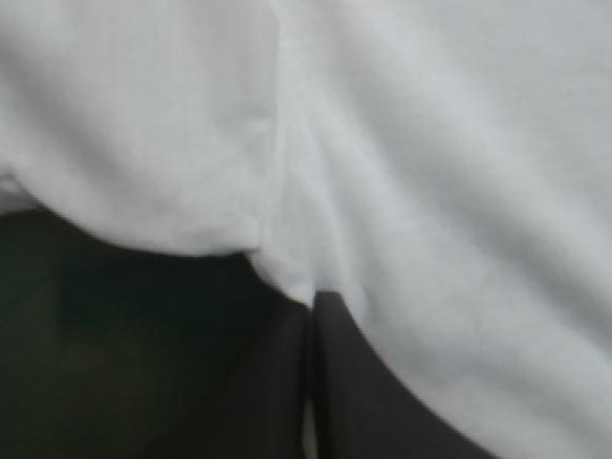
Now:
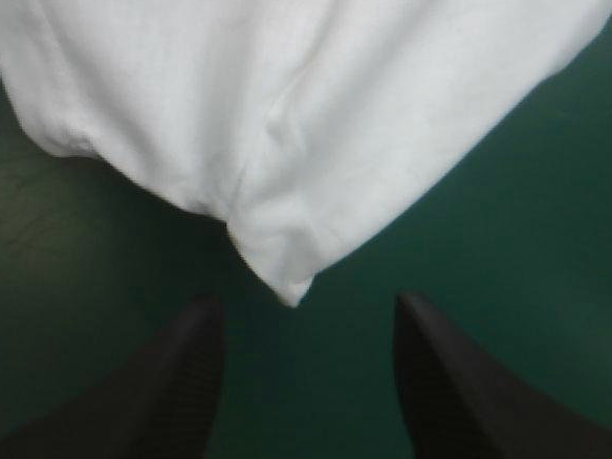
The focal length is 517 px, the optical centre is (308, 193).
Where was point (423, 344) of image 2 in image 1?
on the gripper
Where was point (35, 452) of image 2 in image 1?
on the gripper
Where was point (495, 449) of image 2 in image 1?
on the gripper
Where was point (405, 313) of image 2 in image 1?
on the gripper
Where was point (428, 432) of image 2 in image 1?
on the gripper
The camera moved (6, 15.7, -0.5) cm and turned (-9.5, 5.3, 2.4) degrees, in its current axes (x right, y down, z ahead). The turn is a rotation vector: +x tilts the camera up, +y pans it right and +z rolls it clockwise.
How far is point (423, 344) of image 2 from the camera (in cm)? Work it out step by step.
Same point in image 1: it moves with the camera, so can't triangulate
Estimated depth ≈ 9.5 cm
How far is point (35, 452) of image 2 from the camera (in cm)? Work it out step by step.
Same point in image 1: it moves with the camera, so can't triangulate
Estimated depth ≈ 6.1 cm
